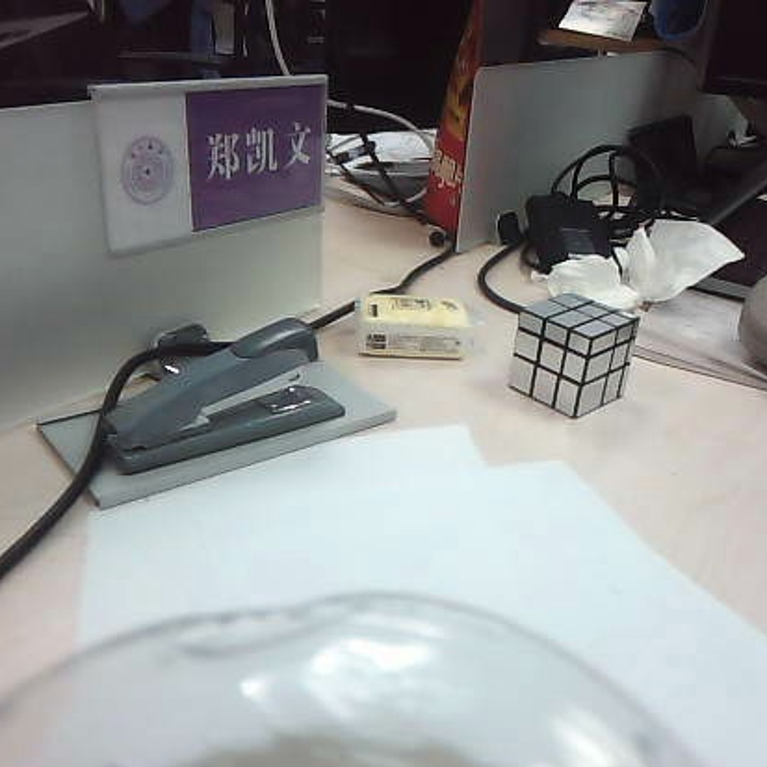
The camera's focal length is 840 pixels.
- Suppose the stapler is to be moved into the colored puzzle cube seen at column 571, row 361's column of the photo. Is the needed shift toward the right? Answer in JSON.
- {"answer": "yes"}
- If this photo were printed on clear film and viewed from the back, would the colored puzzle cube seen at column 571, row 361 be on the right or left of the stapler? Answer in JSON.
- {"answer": "left"}
